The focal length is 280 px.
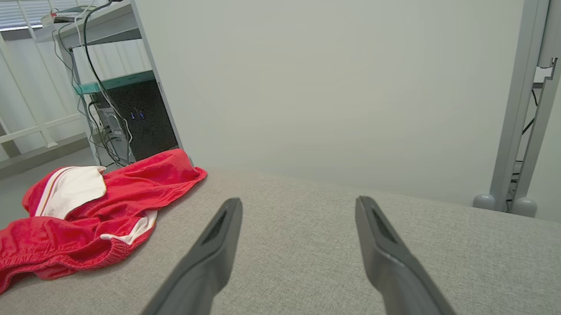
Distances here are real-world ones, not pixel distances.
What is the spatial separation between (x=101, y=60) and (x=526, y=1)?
2.40m

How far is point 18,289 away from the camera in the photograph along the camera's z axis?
1.040 feet

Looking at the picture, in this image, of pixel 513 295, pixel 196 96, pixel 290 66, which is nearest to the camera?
pixel 513 295

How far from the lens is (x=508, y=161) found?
1.666ft

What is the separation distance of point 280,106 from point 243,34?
197 millimetres

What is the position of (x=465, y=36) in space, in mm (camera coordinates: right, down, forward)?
(320, -210, 480)

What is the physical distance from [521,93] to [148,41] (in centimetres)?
97.3

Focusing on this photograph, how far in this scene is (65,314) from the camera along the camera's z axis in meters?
0.27

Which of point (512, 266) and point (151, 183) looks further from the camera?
point (151, 183)

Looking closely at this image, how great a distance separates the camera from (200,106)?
925 mm

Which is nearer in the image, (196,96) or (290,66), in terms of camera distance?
(290,66)

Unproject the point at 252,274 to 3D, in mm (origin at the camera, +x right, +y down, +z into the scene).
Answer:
(-27, 114, 266)

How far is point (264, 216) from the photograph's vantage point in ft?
1.19

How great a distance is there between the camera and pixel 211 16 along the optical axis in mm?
763

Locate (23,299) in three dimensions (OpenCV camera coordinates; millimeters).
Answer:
(-282, 155, 299)

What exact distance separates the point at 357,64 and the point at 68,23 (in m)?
1.40

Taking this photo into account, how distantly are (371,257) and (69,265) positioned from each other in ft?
1.16

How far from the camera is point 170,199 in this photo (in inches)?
16.85

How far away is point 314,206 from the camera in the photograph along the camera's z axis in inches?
14.82

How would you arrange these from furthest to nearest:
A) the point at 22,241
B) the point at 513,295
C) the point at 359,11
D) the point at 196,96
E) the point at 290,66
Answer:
1. the point at 196,96
2. the point at 290,66
3. the point at 359,11
4. the point at 22,241
5. the point at 513,295

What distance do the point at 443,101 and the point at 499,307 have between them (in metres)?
0.43

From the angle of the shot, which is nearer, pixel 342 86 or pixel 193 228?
pixel 193 228

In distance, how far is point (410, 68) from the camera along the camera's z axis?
1.794 ft
